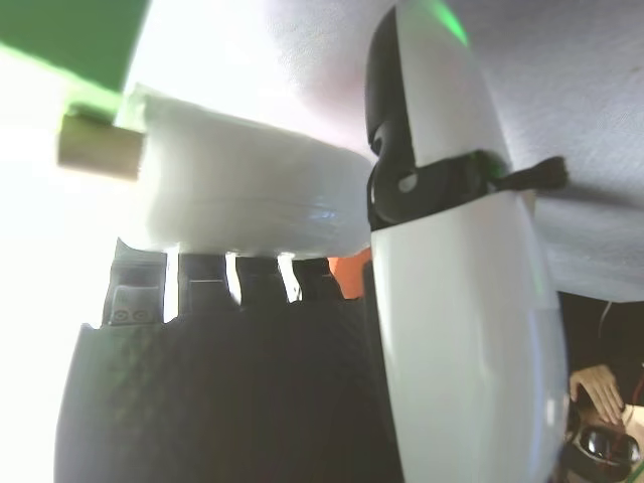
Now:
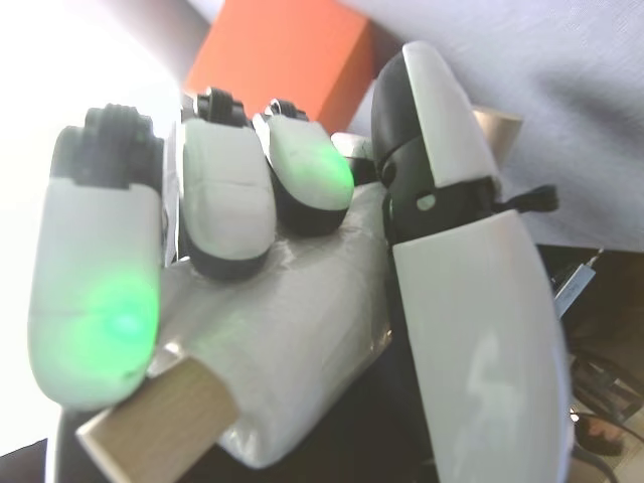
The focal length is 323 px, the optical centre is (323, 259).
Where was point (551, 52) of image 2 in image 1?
[540, 138]
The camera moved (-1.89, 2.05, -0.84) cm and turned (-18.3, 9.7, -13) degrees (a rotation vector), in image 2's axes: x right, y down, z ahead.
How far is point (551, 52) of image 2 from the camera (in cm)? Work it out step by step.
In image 1: (540, 138)
Lens distortion: too large to triangulate
Depth ≈ 14.7 cm
